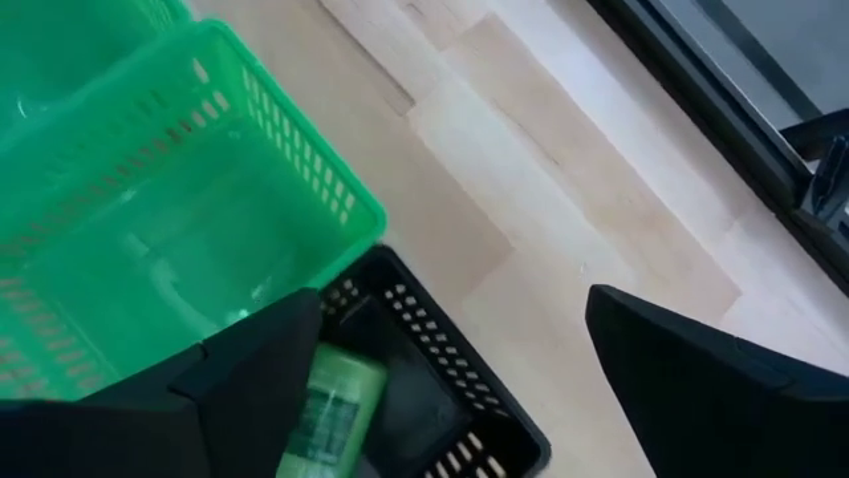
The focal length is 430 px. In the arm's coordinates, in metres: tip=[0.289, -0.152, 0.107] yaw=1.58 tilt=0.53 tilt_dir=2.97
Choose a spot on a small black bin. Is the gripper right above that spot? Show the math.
Small black bin: at (438, 365)
Spot straight below the gripper: (431, 310)
Offset right in the image ≈ 0.009 m
Offset up in the image ≈ -0.028 m
Image right, in the arm's axes = (cos(yaw), sin(yaw)) = (cos(1.58), sin(1.58)) = (-0.009, 1.000)
Image up, in the arm's axes = (-sin(yaw), cos(yaw)) = (-1.000, -0.009)
Move = offset right · image right + offset up · image up = 0.009 · (-0.009, 1.000) + (-0.028) · (-1.000, -0.009) = (0.028, 0.009) m
Goal = tip + move = (0.289, -0.152) + (0.028, 0.009) = (0.317, -0.143) m
Length of the move = √(0.028² + 0.009²) = 0.029 m
Lined up (within 0.02 m)? 0.029 ≥ 0.02, so no
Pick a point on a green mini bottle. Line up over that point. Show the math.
Green mini bottle: at (325, 412)
Spot straight below the gripper: (431, 310)
Offset right in the image ≈ -0.043 m
Offset up in the image ≈ -0.044 m
Image right, in the arm's axes = (cos(yaw), sin(yaw)) = (cos(1.58), sin(1.58)) = (-0.009, 1.000)
Image up, in the arm's axes = (-sin(yaw), cos(yaw)) = (-1.000, -0.009)
Move = offset right · image right + offset up · image up = -0.043 · (-0.009, 1.000) + (-0.044) · (-1.000, -0.009) = (0.044, -0.043) m
Goal = tip + move = (0.289, -0.152) + (0.044, -0.043) = (0.333, -0.195) m
Length of the move = √(0.044² + (-0.043)²) = 0.062 m
Lined up to begin with (within 0.02 m)? 0.062 ≥ 0.02, so no
